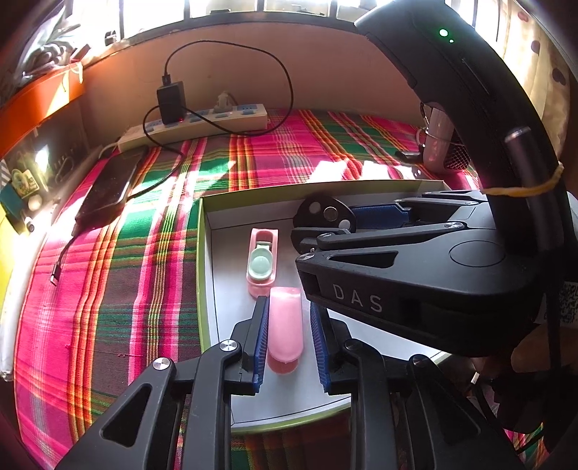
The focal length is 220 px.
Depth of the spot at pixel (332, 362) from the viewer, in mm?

Roughly 72 mm from the viewpoint.

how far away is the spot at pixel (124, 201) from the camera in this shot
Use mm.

I'd estimate 183 mm.

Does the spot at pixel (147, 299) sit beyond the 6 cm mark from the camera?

Yes

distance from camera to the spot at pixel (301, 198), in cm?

Roughly 17.0 cm.

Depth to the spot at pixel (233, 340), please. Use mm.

Close to 81 mm.

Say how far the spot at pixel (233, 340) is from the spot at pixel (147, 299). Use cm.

It's about 9.5 cm.

